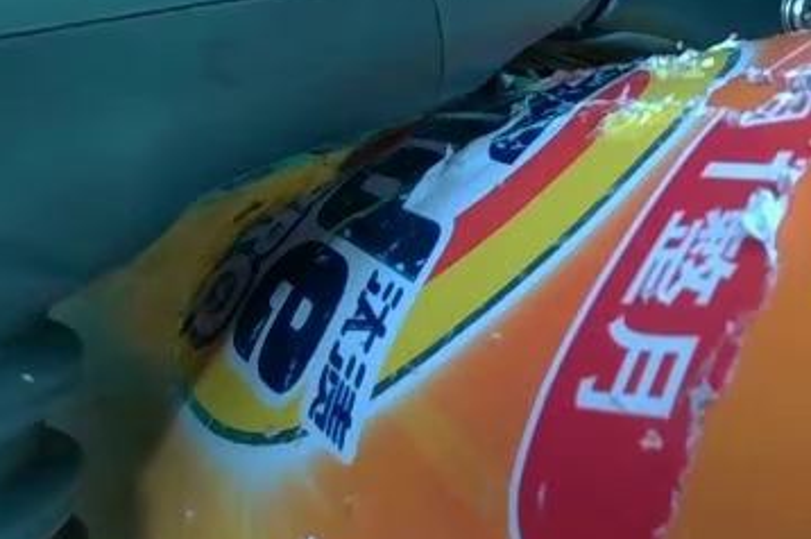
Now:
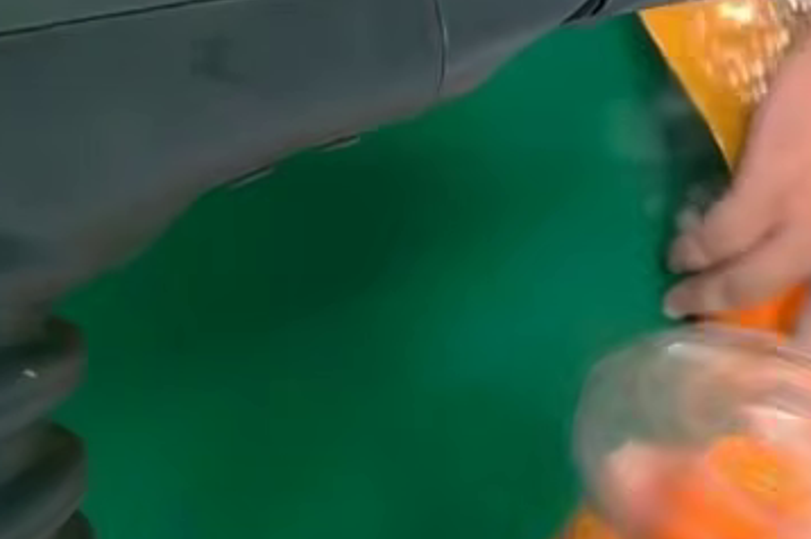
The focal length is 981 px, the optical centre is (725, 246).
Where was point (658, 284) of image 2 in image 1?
hidden
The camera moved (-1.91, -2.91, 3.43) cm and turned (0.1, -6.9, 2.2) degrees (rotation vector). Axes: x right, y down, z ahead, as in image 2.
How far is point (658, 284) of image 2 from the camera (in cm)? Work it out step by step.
Match in image 1: hidden, so can't triangulate
Depth ≈ 42.9 cm
